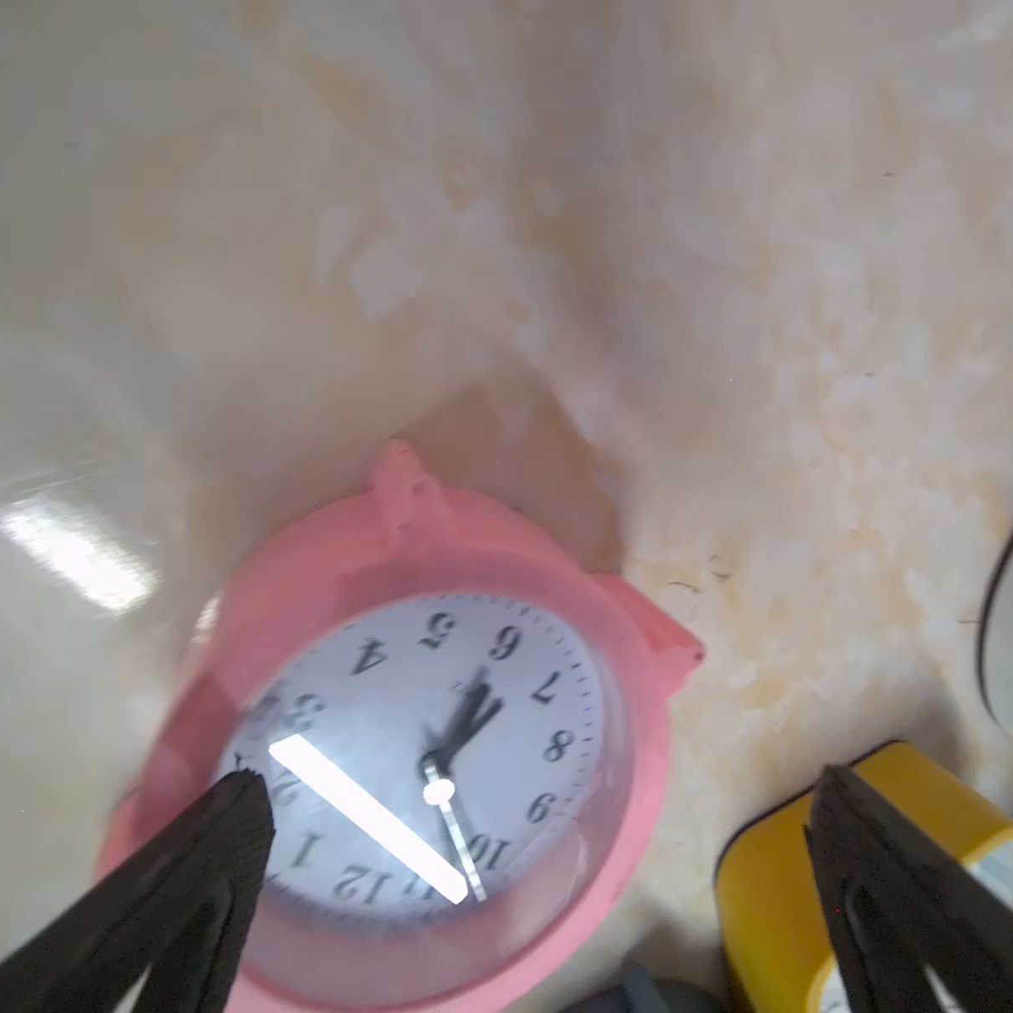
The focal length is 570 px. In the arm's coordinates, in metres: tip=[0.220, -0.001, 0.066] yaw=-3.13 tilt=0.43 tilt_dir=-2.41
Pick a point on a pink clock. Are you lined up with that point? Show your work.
Pink clock: pixel (441, 755)
Spot straight below the gripper: (490, 717)
Gap right in the picture ≈ -0.010 m
Gap up in the picture ≈ -0.007 m
Picture right, in the arm's axes = (cos(yaw), sin(yaw)) = (cos(-3.13), sin(-3.13)) = (-1.000, -0.012)
Picture up, in the arm's axes = (-sin(yaw), cos(yaw)) = (0.012, -1.000)
Move = gap right × picture right + gap up × picture up = -0.010 × (-1.000, -0.012) + (-0.007) × (0.012, -1.000) = (0.010, 0.007) m
New position = tip + move = (0.220, -0.001) + (0.010, 0.007) = (0.230, 0.006) m
Length of the move = √(0.010² + 0.007²) = 0.012 m
Lined up (within 0.02 m)? 0.012 < 0.02, so yes
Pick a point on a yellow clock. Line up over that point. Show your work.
Yellow clock: pixel (765, 895)
Spot straight below the gripper: (490, 717)
Gap right in the picture ≈ 0.092 m
Gap up in the picture ≈ -0.086 m
Picture right, in the arm's axes = (cos(yaw), sin(yaw)) = (cos(-3.13), sin(-3.13)) = (-1.000, -0.012)
Picture up, in the arm's axes = (-sin(yaw), cos(yaw)) = (0.012, -1.000)
Move = gap right × picture right + gap up × picture up = 0.092 × (-1.000, -0.012) + (-0.086) × (0.012, -1.000) = (-0.093, 0.085) m
New position = tip + move = (0.220, -0.001) + (-0.093, 0.085) = (0.127, 0.084) m
Length of the move = √((-0.093)² + 0.085²) = 0.126 m
Already lined up (within 0.02 m)? 0.126 ≥ 0.02, so no
